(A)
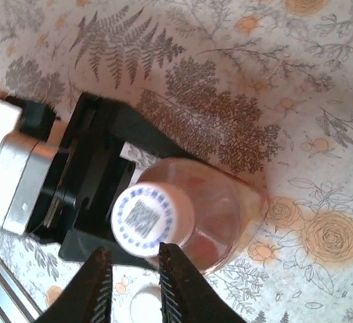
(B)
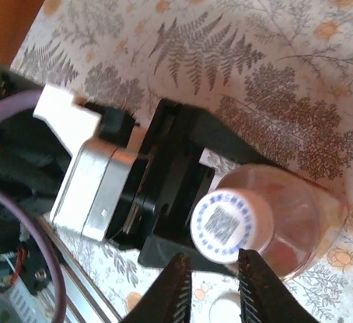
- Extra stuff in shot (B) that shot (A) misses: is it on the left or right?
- Left.
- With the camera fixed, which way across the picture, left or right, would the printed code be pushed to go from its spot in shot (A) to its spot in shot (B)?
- Right.
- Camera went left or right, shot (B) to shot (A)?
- Right.
